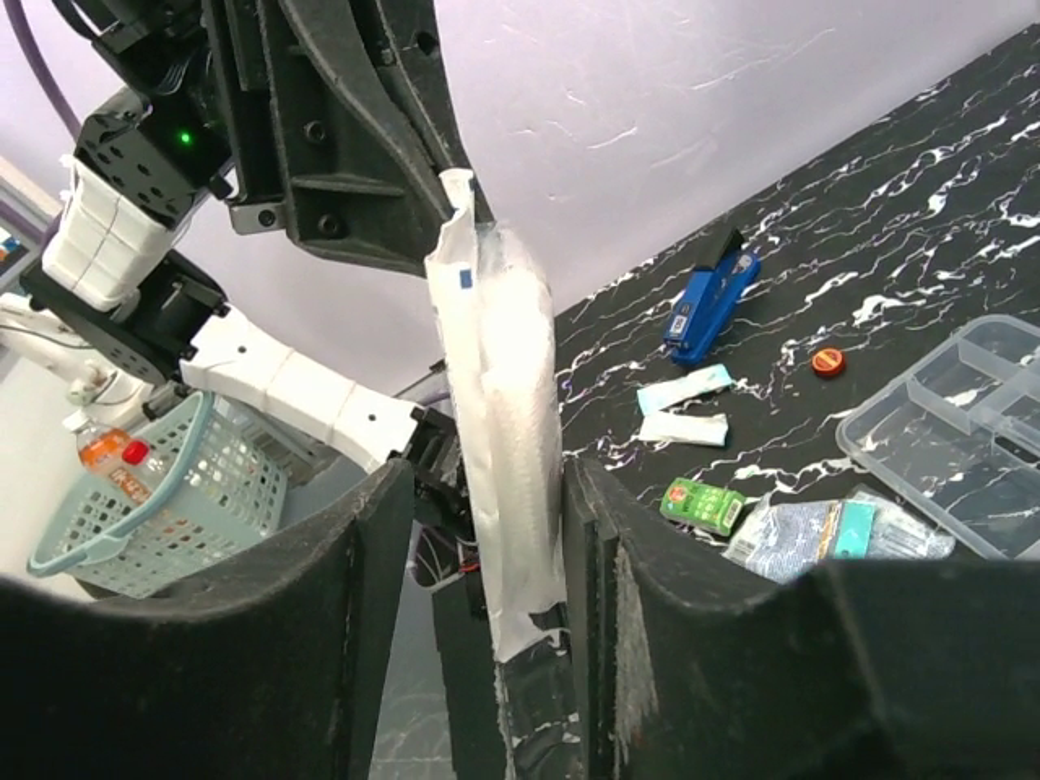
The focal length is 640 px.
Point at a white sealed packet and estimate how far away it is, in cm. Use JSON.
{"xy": [502, 423], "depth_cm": 13.2}
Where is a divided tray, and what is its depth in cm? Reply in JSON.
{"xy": [959, 407], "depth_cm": 46.2}
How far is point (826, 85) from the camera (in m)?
0.729
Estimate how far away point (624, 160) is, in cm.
74.6
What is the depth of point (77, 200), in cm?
37.4
